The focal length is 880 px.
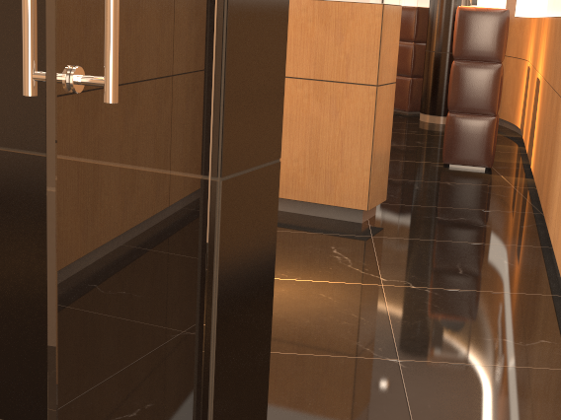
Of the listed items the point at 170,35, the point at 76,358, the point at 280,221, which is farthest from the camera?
the point at 280,221

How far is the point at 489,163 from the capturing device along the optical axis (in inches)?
319

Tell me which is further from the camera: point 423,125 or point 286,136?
point 423,125

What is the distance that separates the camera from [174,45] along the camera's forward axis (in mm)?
1993

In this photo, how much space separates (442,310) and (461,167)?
421 centimetres

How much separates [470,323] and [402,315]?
0.32 m

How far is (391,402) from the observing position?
126 inches

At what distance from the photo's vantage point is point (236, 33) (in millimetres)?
2323

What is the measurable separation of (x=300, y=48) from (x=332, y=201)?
1038 millimetres

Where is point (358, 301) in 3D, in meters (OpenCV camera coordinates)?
(0.38, 0.45, 4.31)

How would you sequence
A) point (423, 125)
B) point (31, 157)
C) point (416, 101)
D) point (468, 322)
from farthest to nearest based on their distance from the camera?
point (416, 101), point (423, 125), point (468, 322), point (31, 157)

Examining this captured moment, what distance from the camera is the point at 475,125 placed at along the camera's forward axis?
8058 mm

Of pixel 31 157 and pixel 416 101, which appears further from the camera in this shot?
pixel 416 101

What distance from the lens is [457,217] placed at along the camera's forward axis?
6.21 meters

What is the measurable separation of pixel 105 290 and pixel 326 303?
8.47ft

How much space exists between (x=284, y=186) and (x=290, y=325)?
2.18 metres

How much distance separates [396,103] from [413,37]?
967 millimetres

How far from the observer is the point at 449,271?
4.88m

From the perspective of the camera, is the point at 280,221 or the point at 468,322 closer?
the point at 468,322

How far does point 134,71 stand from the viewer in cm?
179

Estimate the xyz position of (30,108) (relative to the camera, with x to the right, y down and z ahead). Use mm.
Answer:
(-722, -293, 2571)

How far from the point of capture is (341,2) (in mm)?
5600

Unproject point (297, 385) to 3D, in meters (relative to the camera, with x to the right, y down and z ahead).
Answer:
(0.07, 0.67, 3.32)
